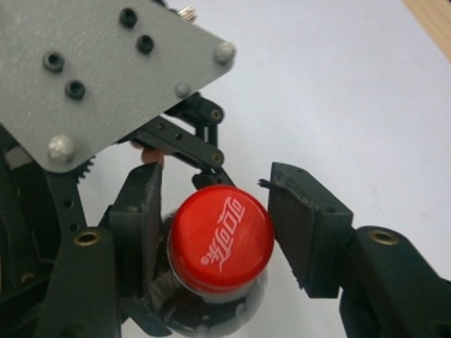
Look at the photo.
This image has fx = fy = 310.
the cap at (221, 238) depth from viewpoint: 10 centimetres
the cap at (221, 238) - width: 3 centimetres
